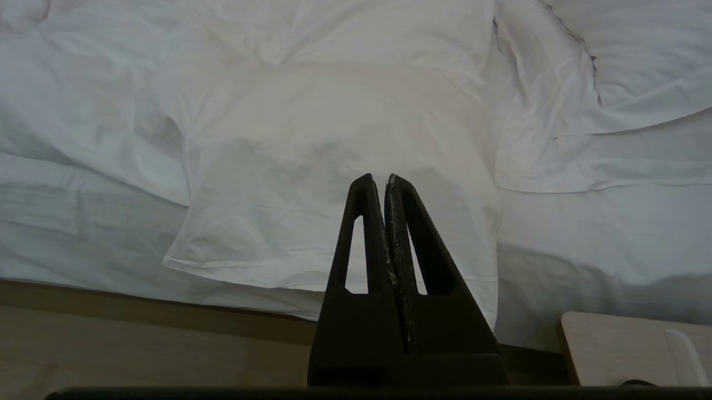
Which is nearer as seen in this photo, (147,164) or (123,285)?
(147,164)

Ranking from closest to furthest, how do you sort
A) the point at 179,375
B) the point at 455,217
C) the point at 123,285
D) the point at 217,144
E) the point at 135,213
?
the point at 455,217, the point at 217,144, the point at 135,213, the point at 123,285, the point at 179,375

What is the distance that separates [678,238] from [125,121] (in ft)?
2.477

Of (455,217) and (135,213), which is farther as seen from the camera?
(135,213)

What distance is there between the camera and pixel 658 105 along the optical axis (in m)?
0.474

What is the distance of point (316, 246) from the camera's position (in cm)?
41.8

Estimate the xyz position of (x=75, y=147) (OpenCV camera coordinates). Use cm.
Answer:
(-37.4, -7.2, 47.5)

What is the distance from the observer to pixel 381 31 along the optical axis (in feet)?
2.049

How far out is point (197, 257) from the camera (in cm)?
44.6

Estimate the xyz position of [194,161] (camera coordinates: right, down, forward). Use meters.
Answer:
(-0.201, -0.050, 0.445)

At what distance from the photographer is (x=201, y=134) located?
0.462 metres

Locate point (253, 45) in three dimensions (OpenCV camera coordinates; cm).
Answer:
(-19.1, -28.8, 66.4)

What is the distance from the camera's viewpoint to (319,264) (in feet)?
1.340

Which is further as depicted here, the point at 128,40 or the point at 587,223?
the point at 128,40

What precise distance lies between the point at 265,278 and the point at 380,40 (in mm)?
433

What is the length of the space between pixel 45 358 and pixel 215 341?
1.339ft

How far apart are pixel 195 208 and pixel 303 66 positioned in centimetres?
25.8

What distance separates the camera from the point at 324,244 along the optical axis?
0.417 m

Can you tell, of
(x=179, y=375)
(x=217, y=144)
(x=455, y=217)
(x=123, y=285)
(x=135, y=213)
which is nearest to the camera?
(x=455, y=217)

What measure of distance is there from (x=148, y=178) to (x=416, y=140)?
362 mm

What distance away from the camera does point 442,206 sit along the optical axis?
1.259 feet

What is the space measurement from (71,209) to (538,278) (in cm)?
68.5

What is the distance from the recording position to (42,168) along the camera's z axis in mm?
532
